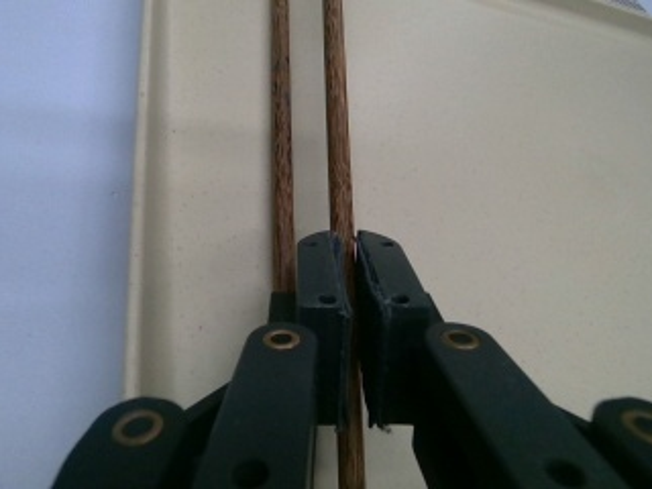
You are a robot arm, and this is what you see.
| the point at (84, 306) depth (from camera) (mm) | 96 |
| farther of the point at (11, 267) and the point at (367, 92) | point at (367, 92) |
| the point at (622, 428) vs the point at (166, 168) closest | point at (622, 428) |
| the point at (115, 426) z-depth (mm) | 54 |
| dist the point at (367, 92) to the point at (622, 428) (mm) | 141 |
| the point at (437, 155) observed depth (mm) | 167 |
